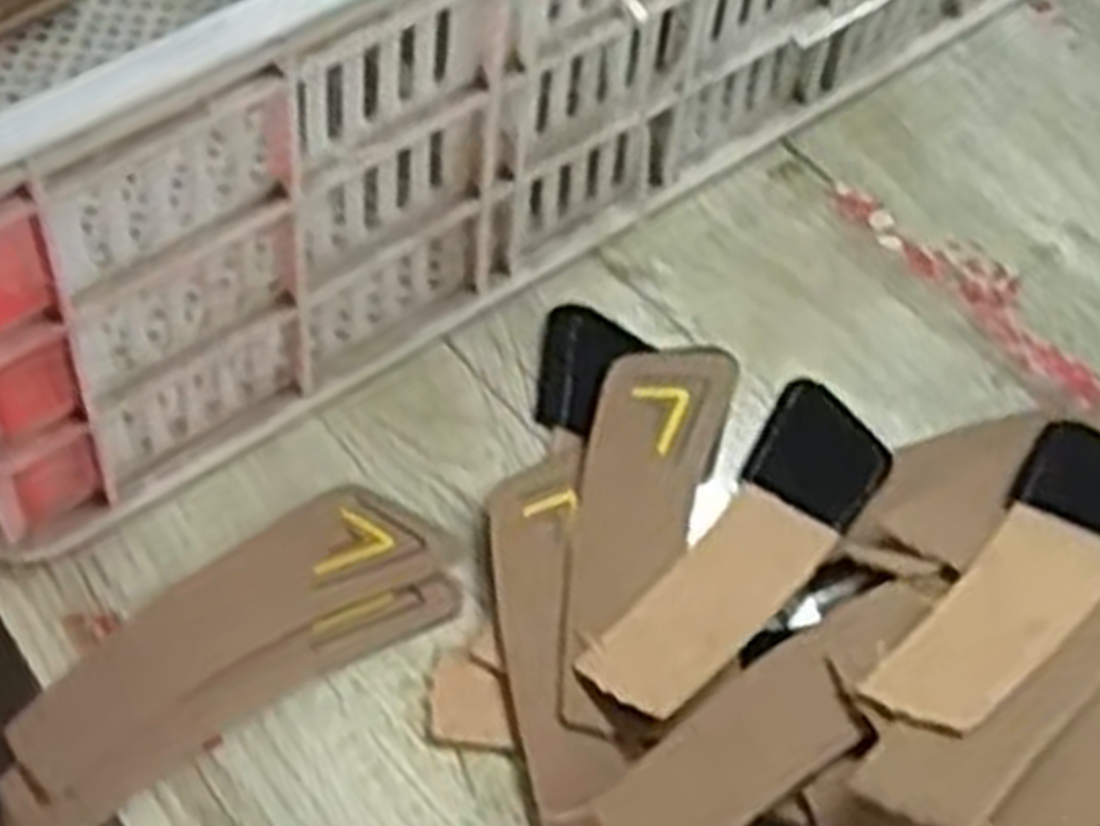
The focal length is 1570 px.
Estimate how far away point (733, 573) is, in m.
0.52
